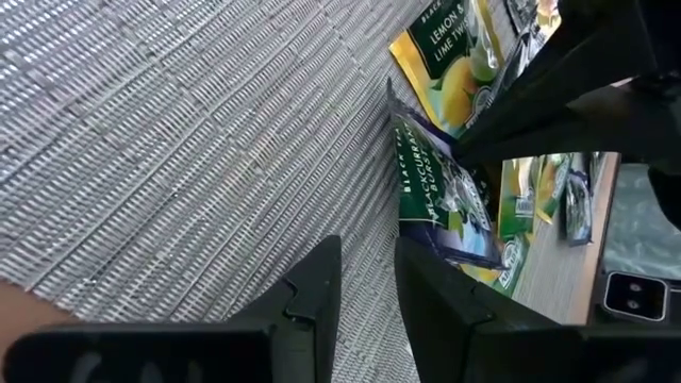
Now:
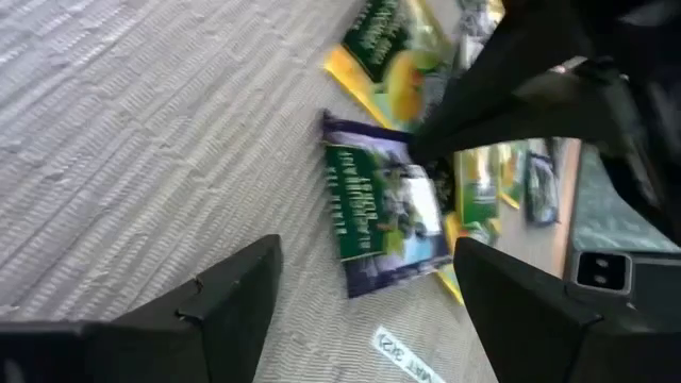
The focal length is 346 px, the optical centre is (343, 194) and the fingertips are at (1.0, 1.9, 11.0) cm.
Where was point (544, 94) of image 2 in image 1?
[601, 106]
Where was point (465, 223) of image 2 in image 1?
[502, 235]
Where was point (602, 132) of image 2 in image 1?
[664, 149]
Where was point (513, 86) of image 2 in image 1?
[570, 96]
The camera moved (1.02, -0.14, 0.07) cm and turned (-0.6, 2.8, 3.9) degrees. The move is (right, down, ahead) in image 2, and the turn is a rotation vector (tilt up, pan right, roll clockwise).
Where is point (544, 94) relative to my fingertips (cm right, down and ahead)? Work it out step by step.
Same point in image 1: (601, 106)
Lens distortion: small
With the camera's turn undone = (601, 106) rotated by (0.6, -2.8, -3.9) degrees = (570, 89)
Shift in x = 570 − 544 = 26 px
Pixels from centre = 570 − 343 = 227 px
Depth = (focal length × move right − pixels from centre × move ahead) ÷ shift = (346 × 1.02 − 227 × 0.07) ÷ 26 = (352.92 − 15.89) ÷ 26 = 337.03 ÷ 26 = 13.0 cm
Right of the camera = (x − centre x) × depth ÷ focal length = (544 − 343) × 13.0 ÷ 346 = 7.6 cm
Down from the camera = (y − centre y) × depth ÷ focal length = (94 − 194) × 13.0 ÷ 346 = -3.8 cm
From the fingertips = (right, down, depth) − fingertips = (7.6, -3.8, 13.0) − (1.0, 1.9, 11.0) = (6.6, -5.7, 2.0) cm
Is that point where the fingertips would close? no
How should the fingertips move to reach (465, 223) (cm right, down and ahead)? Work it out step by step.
Same point in image 1: (502, 235)
Lens distortion: small
With the camera's turn undone = (502, 235) rotated by (0.6, -2.8, -3.9) degrees = (484, 220)
Shift in x = 484 − 465 = 19 px
Pixels from centre = 484 − 343 = 141 px
Depth = (focal length × move right − pixels from centre × move ahead) ÷ shift = (346 × 1.02 − 141 × 0.07) ÷ 19 = (352.92 − 9.87) ÷ 19 = 343.05 ÷ 19 = 18.1 cm
Right of the camera = (x − centre x) × depth ÷ focal length = (465 − 343) × 18.1 ÷ 346 = 6.4 cm
Down from the camera = (y − centre y) × depth ÷ focal length = (223 − 194) × 18.1 ÷ 346 = 1.5 cm
From the fingertips = (right, down, depth) − fingertips = (6.4, 1.5, 18.1) − (1.0, 1.9, 11.0) = (5.4, -0.4, 7.1) cm
Is that point where the fingertips would close? no
